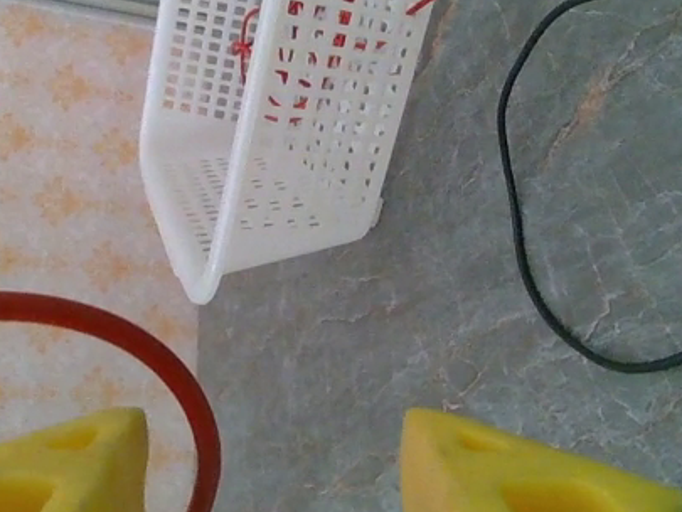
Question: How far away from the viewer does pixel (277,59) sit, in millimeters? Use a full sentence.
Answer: The distance between the lens and pixel (277,59) is 289 mm.

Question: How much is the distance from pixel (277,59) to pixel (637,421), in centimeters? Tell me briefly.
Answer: Straight-line distance, pixel (277,59) to pixel (637,421): 19.8 cm.

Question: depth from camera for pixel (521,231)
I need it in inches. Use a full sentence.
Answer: The depth of pixel (521,231) is 11.1 in.

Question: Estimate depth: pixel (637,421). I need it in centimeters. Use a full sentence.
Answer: Seen from the camera, pixel (637,421) lies at a depth of 23.1 cm.

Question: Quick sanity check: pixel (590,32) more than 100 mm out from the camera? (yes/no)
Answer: yes

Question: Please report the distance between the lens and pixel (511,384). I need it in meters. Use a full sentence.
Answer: From the viewpoint of this photo, pixel (511,384) is 0.285 m away.

